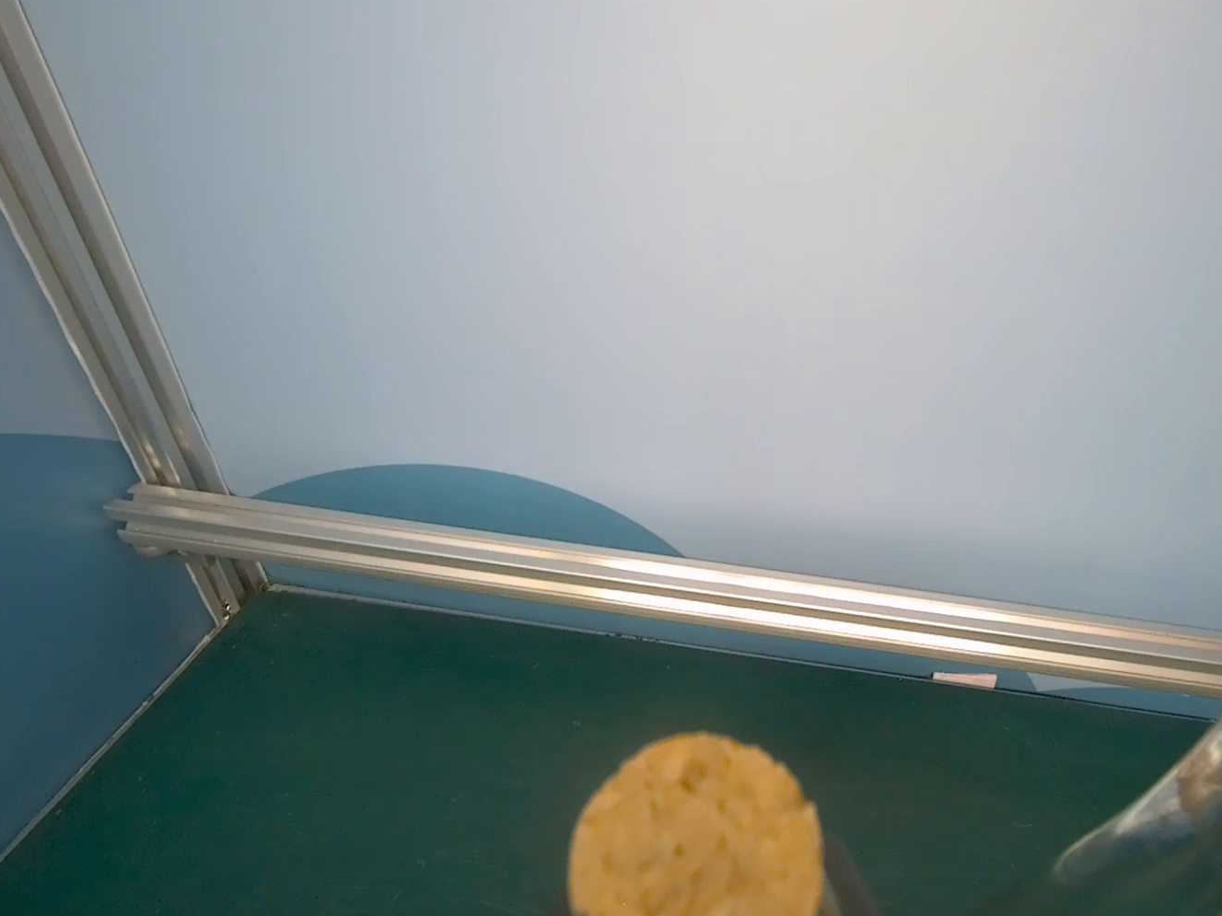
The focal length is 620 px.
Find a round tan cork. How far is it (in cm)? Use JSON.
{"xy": [693, 852], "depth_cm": 7.8}
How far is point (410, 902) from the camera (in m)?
0.324
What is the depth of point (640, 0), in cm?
27.9
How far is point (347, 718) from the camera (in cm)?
40.3
